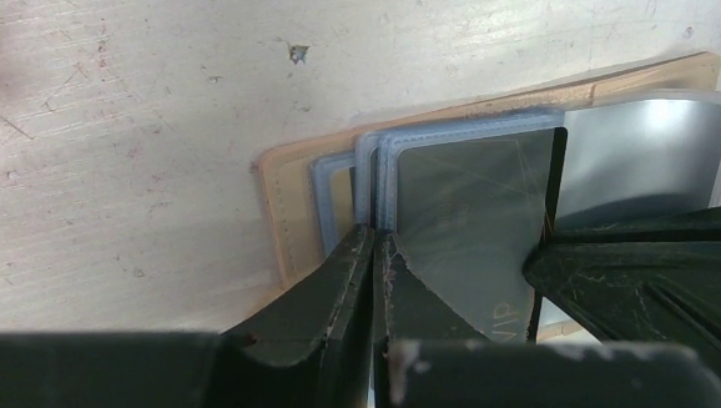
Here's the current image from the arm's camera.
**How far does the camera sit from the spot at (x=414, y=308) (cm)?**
8.8

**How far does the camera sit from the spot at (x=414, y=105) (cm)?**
14.8

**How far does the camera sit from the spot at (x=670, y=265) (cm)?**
15.1

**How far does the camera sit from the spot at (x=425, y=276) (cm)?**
16.7

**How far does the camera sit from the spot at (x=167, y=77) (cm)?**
12.2

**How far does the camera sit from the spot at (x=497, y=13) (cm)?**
14.3

